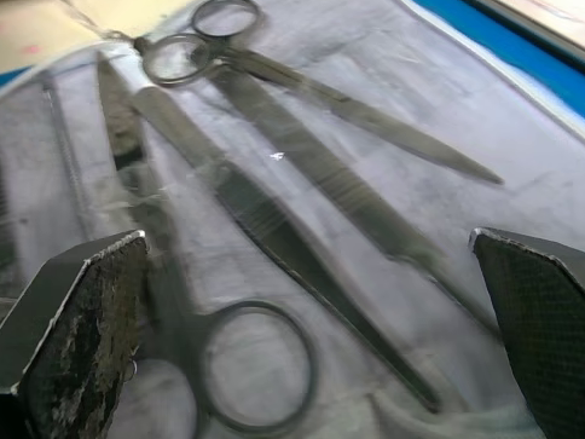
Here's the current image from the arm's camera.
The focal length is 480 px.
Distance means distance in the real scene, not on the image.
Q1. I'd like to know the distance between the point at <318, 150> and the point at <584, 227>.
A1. 5.9 cm

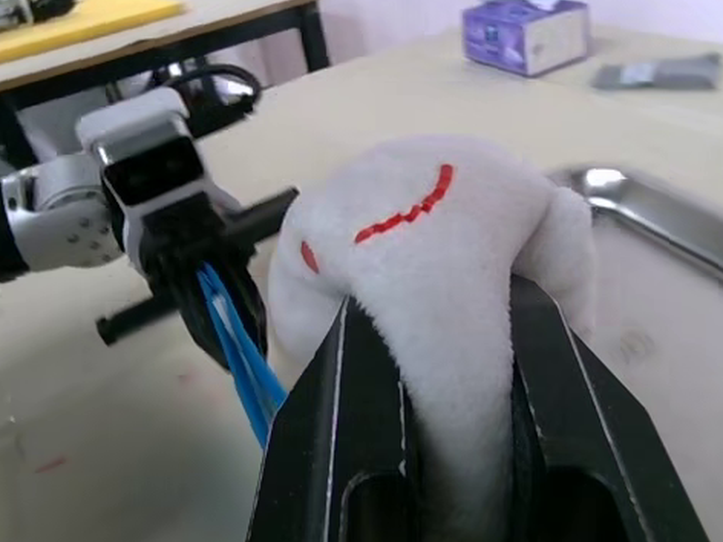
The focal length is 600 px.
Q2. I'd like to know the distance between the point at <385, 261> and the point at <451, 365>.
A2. 1.7 cm

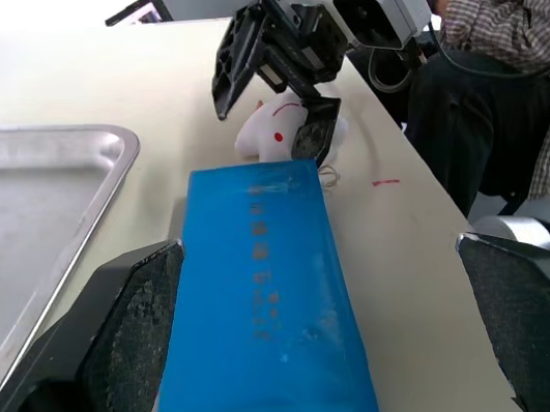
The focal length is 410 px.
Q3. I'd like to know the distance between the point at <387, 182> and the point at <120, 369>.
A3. 24.1 cm

